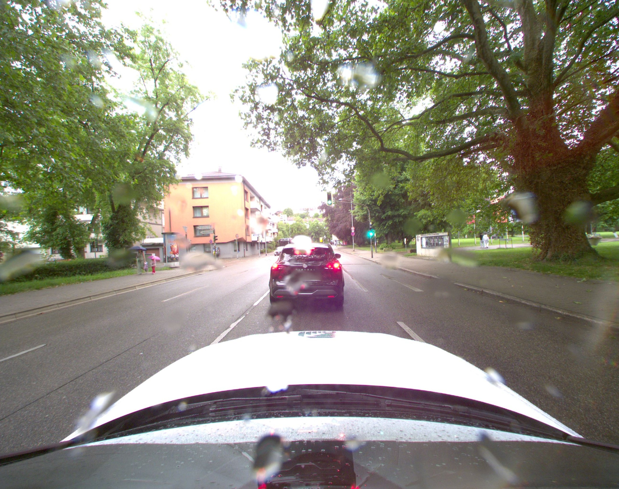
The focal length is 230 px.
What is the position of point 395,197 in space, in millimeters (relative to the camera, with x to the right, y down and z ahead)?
(11484, -6366, 32470)

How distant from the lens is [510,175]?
9.23m

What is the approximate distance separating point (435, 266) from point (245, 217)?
96.0 ft

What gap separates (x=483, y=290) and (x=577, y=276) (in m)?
3.09

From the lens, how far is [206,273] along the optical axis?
15.5 metres

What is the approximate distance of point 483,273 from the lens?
9272 mm

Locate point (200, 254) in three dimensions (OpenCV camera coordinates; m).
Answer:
(-16.65, 1.63, 33.98)

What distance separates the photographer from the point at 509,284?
7.05 metres

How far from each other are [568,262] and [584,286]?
373 centimetres

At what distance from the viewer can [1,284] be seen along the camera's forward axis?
35.2 feet

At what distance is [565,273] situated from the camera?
24.7 ft

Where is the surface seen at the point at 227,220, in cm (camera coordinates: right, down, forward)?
(-1266, -322, 3386)

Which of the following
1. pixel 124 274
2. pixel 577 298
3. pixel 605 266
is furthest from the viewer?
pixel 124 274

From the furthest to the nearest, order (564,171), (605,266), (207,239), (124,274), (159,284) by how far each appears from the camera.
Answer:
(207,239), (124,274), (159,284), (564,171), (605,266)

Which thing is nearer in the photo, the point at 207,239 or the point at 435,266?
the point at 435,266

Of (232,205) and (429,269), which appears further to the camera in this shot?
(232,205)

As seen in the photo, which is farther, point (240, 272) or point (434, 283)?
point (240, 272)

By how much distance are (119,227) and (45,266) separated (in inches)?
185

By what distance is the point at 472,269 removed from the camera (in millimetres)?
10227

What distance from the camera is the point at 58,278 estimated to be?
1303cm

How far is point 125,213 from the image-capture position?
55.5 ft

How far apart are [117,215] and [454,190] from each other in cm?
2454

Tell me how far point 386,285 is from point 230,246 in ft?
97.6
